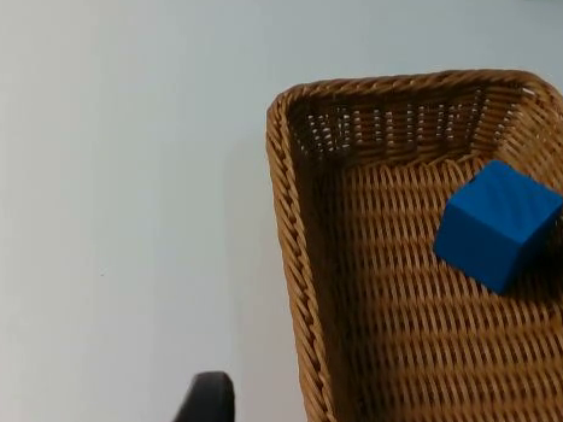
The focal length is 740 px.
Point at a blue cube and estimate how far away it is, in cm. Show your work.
Pixel: (500, 226)
Endpoints: (466, 275), (524, 175)
Span in pixels = sqrt((524 - 466)^2 + (275 - 175)^2) = 116 px
Physical span ≈ 7.1 cm
Distance from the camera = focal length * physical span / span in pixels = 740 * 7.1 / 116 = 45.3 cm
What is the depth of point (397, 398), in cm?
11.1
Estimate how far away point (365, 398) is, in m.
0.42
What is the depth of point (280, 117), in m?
0.49
